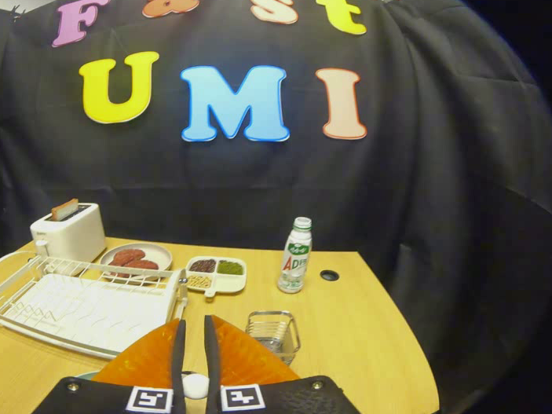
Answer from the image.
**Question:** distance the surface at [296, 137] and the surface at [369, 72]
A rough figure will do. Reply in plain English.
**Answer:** Best guess: 44cm.

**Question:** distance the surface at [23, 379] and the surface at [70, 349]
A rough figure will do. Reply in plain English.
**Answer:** Best guess: 12cm.

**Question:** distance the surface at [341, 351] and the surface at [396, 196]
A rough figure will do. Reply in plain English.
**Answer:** Best guess: 71cm.

